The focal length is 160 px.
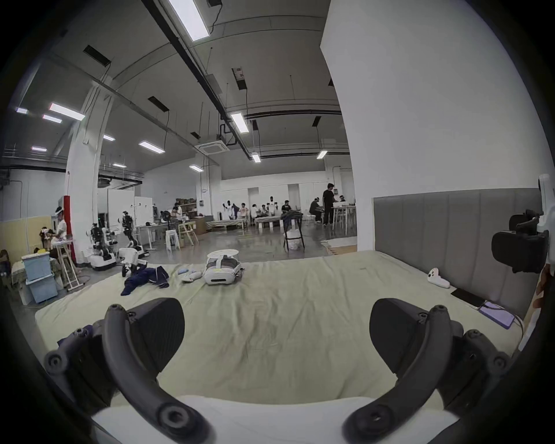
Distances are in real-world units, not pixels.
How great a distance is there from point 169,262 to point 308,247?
2.852 meters

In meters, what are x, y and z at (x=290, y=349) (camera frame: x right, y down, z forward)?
(0.031, 0.318, 0.332)

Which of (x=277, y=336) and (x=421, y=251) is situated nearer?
(x=277, y=336)

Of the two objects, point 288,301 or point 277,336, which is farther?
point 288,301

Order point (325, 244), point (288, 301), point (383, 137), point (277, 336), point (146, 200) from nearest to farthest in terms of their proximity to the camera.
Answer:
point (277, 336) → point (288, 301) → point (383, 137) → point (325, 244) → point (146, 200)

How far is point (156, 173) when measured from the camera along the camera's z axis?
765.4cm

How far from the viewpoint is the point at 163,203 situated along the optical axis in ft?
24.786

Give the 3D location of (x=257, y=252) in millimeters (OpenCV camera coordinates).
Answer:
(-418, 620, 3399)

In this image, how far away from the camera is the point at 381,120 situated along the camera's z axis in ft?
2.776

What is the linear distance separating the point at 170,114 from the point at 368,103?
721.0 centimetres

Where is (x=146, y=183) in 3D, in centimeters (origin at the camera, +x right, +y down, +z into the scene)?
(-777.1, -232.6, 751.4)

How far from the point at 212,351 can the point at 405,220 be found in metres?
1.009

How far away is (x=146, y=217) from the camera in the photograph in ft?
14.131

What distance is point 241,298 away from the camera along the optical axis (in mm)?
612

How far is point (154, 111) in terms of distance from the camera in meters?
4.202

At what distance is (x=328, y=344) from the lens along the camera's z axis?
332 millimetres

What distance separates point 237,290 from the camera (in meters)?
0.681

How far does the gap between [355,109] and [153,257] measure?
14.421 feet

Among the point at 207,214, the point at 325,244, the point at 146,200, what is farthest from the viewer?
the point at 207,214

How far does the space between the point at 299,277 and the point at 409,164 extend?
0.866m

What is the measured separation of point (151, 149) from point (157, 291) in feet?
19.768

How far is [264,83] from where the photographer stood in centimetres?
435.9

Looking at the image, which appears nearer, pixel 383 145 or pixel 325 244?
pixel 383 145
